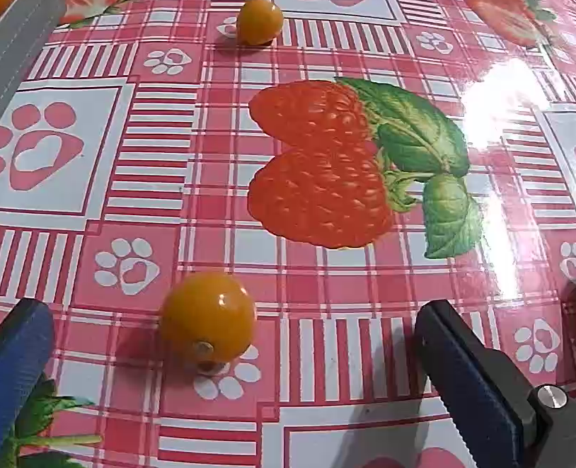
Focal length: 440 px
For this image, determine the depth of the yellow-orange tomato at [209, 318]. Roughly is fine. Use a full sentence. The distance between the lens and the yellow-orange tomato at [209, 318] is 10 centimeters.
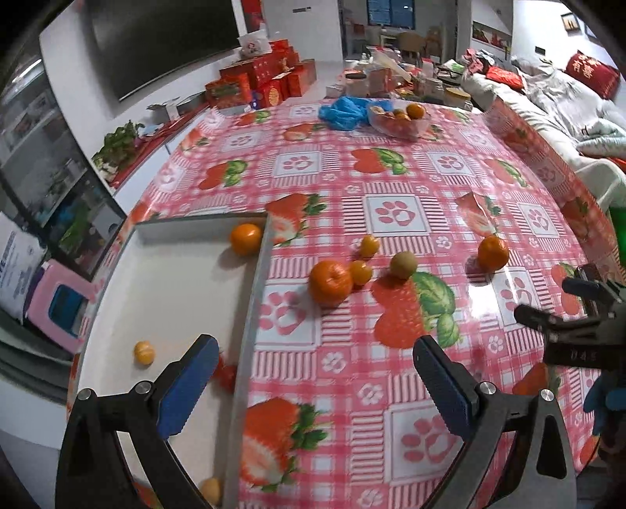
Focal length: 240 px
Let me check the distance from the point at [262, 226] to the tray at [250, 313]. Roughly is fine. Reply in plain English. Straight-line distance, the point at [262, 226] to the tray at [250, 313]: 11 centimeters.
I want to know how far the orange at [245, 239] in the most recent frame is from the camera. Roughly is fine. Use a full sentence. From the look of it, the orange at [245, 239] in the most recent frame is 24 centimeters from the camera.
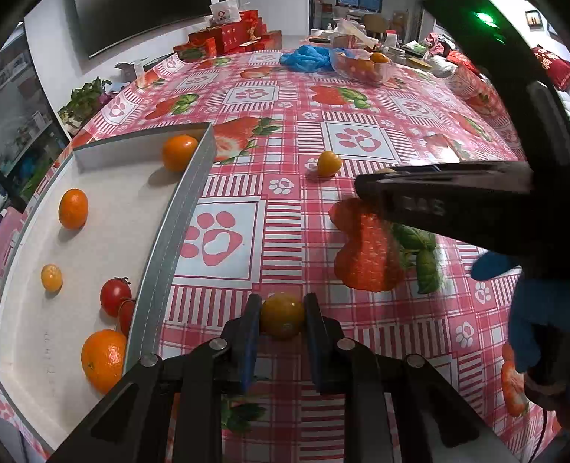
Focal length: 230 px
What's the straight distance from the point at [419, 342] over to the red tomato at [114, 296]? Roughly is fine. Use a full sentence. The distance separating the point at [419, 342] and the red tomato at [114, 296] is roughly 19 centimeters.
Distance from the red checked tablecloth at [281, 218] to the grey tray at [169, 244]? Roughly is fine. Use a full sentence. Taking depth into account, the grey tray at [169, 244] and the red checked tablecloth at [281, 218] are 8 centimeters apart.
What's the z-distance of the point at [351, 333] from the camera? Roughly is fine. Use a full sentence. The range from the camera to the point at [351, 333] is 12 centimeters.
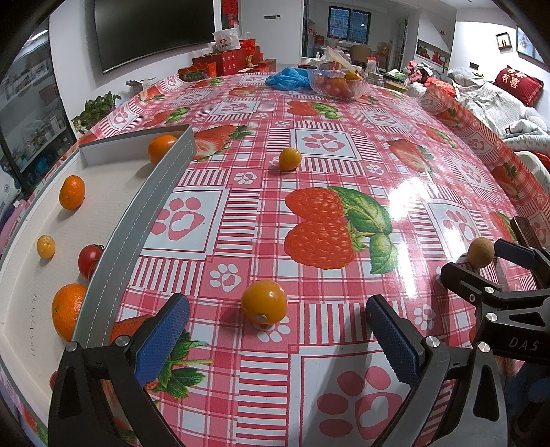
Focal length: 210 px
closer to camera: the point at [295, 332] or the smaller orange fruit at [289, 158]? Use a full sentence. Comparing the point at [295, 332] and the smaller orange fruit at [289, 158], the smaller distance from the camera belongs to the point at [295, 332].
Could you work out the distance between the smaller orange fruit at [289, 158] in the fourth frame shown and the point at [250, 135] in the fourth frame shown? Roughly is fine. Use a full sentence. The direct distance between the smaller orange fruit at [289, 158] in the fourth frame shown and the point at [250, 135] in the fourth frame shown works out to 9 centimeters.
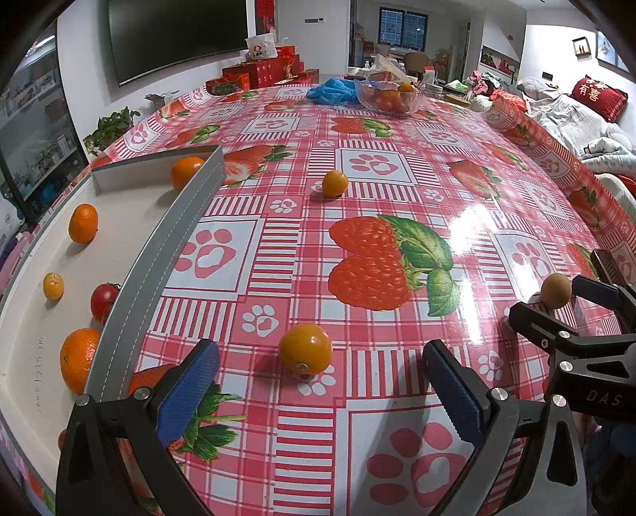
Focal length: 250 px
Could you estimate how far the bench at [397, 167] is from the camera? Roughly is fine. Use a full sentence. The estimated depth of the bench at [397, 167] from the camera is 22 centimeters.
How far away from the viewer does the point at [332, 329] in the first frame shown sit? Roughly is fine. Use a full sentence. The camera is separated from the point at [332, 329] in the first frame shown by 12 centimeters.
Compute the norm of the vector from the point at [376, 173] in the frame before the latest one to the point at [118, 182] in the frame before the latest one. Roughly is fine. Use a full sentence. In the real scene, the point at [376, 173] in the frame before the latest one and the point at [118, 182] in the frame before the latest one are separated by 28 centimeters, point to point.
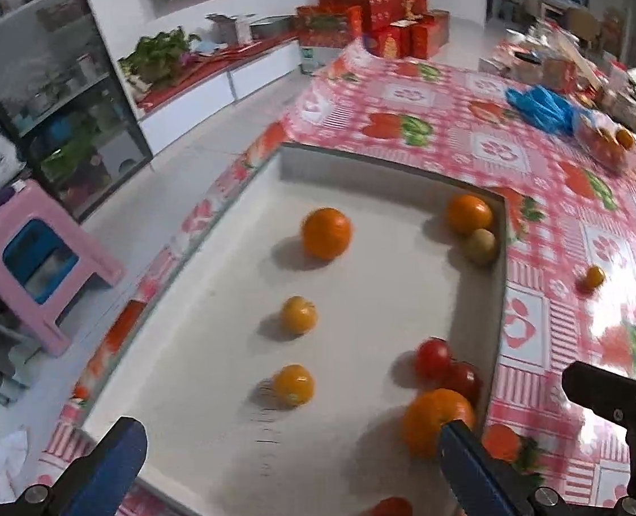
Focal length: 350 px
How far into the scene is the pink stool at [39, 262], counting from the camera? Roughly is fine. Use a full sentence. Relative to the camera, the pink stool at [39, 262] sits at a depth of 100 centimeters.
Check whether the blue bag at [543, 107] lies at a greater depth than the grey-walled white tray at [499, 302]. yes
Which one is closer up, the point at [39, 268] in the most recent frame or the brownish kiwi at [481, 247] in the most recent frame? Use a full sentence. Of the point at [39, 268] in the most recent frame and the brownish kiwi at [481, 247] in the most recent frame, the shallower in depth is the brownish kiwi at [481, 247] in the most recent frame.
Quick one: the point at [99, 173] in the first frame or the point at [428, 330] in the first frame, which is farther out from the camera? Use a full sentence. Of the point at [428, 330] in the first frame and the point at [99, 173] in the first frame, the camera is farther from the point at [99, 173] in the first frame.
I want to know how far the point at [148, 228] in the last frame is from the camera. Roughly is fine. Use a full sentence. The photo places the point at [148, 228] in the last frame at a depth of 117 centimeters.
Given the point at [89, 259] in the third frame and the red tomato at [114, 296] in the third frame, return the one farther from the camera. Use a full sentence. Between the point at [89, 259] in the third frame and the red tomato at [114, 296] in the third frame, the object deeper in the scene is the point at [89, 259] in the third frame.
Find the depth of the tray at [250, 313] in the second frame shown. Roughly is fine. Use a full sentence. The distance from the camera to the tray at [250, 313] in the second frame shown is 19 centimeters.
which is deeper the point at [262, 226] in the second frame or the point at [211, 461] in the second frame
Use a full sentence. Between the point at [262, 226] in the second frame and the point at [211, 461] in the second frame, the greater distance from the camera belongs to the point at [262, 226] in the second frame.
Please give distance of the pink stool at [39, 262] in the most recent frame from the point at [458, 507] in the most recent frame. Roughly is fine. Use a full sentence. The point at [458, 507] in the most recent frame lies at a distance from the pink stool at [39, 262] in the most recent frame of about 140 centimeters.
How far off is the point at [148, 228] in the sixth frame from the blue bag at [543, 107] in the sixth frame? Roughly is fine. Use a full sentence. A string stretched from the blue bag at [543, 107] in the sixth frame to the point at [148, 228] in the sixth frame would measure 122 centimeters.
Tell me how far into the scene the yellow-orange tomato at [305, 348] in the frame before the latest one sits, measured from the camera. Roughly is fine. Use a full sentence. From the lens, the yellow-orange tomato at [305, 348] in the frame before the latest one is about 10 centimeters away.
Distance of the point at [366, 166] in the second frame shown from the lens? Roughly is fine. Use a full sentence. The z-distance from the camera to the point at [366, 166] in the second frame shown is 34 centimeters.
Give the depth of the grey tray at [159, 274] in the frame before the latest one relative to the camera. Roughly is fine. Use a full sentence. The camera depth at the grey tray at [159, 274] in the frame before the latest one is 13 centimeters.
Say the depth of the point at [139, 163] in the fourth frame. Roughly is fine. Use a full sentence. From the look of it, the point at [139, 163] in the fourth frame is 20 centimeters from the camera.
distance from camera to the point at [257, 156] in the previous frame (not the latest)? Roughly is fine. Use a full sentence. The distance between the lens and the point at [257, 156] in the previous frame (not the latest) is 24 centimeters.
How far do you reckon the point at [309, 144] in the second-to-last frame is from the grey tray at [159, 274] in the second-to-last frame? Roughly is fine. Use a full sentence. Measured point to point, the point at [309, 144] in the second-to-last frame and the grey tray at [159, 274] in the second-to-last frame are 21 centimeters apart.
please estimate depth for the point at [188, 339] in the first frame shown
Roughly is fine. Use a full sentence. The point at [188, 339] in the first frame shown has a depth from the camera of 10 centimeters.
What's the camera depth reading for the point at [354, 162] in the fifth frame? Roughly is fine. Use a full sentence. The point at [354, 162] in the fifth frame lies at roughly 23 centimeters from the camera.
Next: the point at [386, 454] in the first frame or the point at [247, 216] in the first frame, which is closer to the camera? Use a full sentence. Weighing the point at [386, 454] in the first frame against the point at [247, 216] in the first frame for camera distance, the nearer is the point at [386, 454] in the first frame.
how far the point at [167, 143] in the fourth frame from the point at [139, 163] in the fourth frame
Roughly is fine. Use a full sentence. The segment joining the point at [167, 143] in the fourth frame and the point at [139, 163] in the fourth frame has a length of 6 centimeters.
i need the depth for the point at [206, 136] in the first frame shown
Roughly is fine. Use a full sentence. The camera sees the point at [206, 136] in the first frame shown at a depth of 15 centimeters.
